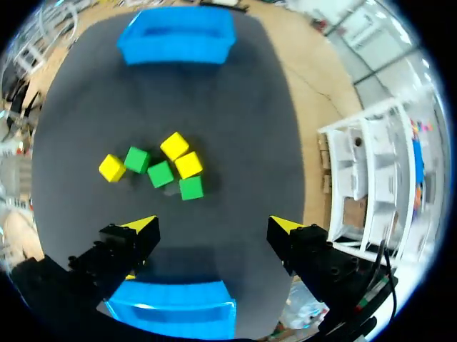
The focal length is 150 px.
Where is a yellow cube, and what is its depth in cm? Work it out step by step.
Location: (175, 146)
Edges: (166, 154), (183, 139)
Apparent span = √((183 - 166)² + (154 - 139)²) = 23 px
Real span ≈ 3.3 cm
Distance from the camera = focal length · real span / apparent span = 150 · 3.3 / 23 = 21.5 cm
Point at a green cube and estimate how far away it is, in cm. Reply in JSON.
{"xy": [161, 174], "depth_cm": 19.9}
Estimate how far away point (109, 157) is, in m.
0.18
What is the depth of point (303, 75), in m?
1.25
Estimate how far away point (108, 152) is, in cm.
21.0
